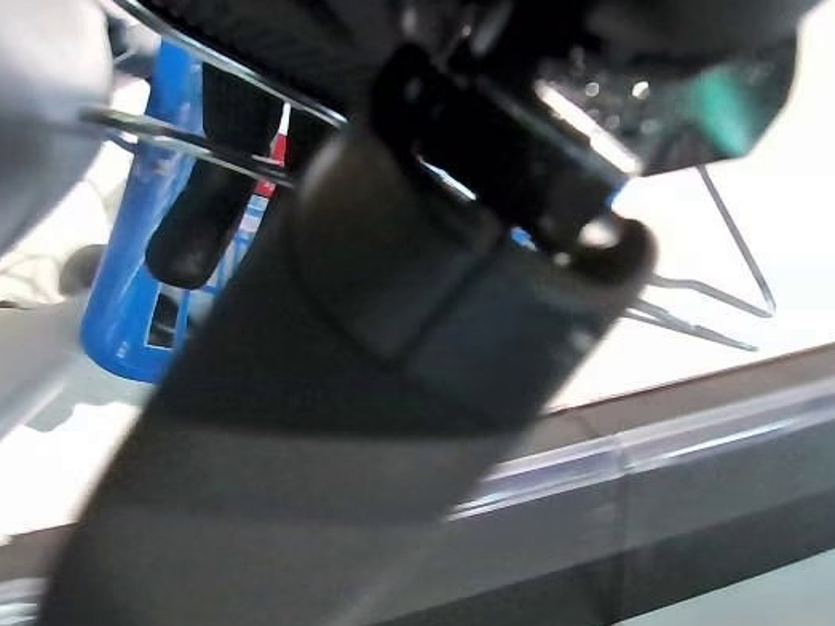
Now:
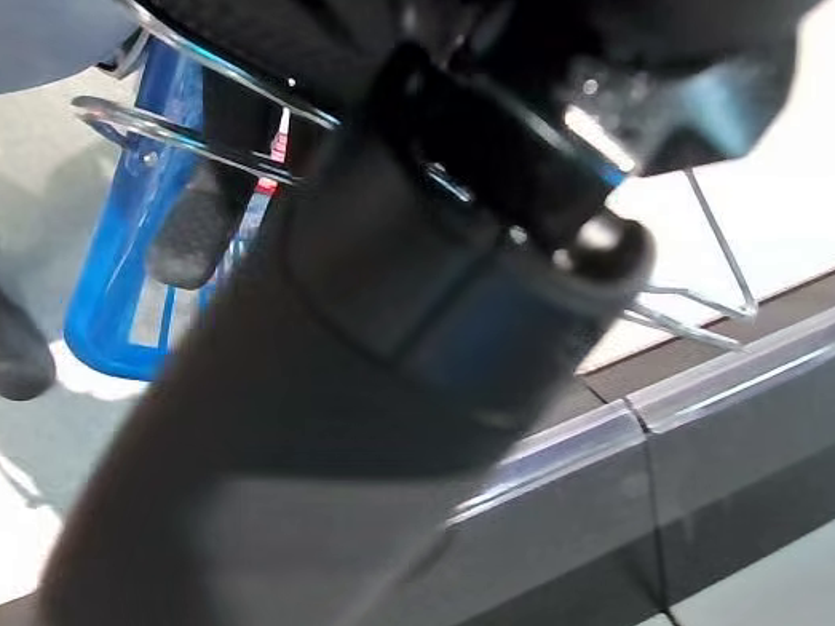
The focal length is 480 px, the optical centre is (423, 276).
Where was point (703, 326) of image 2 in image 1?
[689, 382]
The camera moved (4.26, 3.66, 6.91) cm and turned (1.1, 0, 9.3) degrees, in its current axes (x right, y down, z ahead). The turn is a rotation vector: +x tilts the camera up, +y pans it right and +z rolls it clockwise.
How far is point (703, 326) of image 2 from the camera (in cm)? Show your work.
Match in image 1: (689, 382)
Lens distortion: small
With the camera's turn undone = (689, 382) rotated by (-1.1, 0, -9.3) degrees = (704, 347)
Parallax in y = 347 − 326 = 21 px
Pixels from centre = 347 − 276 = 71 px
Depth = (focal length × move down − pixels from centre × move ahead) / parallax = (480 × 3.66 − 71 × 6.91) / 21 = (1756.8 − 490.61) / 21 = 1266.19 / 21 = 60.3 cm
